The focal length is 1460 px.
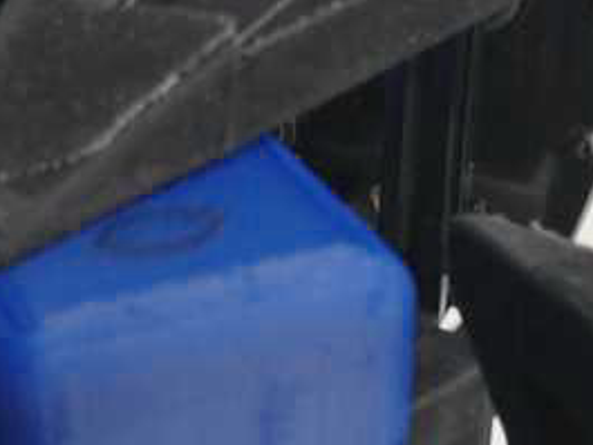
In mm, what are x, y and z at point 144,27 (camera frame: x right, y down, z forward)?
(-14, -18, 132)

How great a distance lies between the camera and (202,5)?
136 mm

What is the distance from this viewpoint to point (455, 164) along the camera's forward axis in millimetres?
200

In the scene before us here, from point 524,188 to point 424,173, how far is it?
0.034m

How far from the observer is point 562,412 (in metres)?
0.134

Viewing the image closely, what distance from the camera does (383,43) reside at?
0.492ft

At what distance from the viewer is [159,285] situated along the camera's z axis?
0.116m

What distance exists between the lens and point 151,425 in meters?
0.117

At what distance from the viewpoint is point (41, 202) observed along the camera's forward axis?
0.118m

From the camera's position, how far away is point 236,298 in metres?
0.118

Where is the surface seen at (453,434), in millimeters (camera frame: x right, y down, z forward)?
(21, 29, 201)

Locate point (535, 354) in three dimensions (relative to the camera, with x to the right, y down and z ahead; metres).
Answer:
(0.021, 0.012, 0.132)

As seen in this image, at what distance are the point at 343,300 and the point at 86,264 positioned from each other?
22mm

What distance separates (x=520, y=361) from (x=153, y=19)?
47 millimetres

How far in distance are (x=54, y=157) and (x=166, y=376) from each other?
21 mm

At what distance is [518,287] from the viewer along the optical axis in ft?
0.444
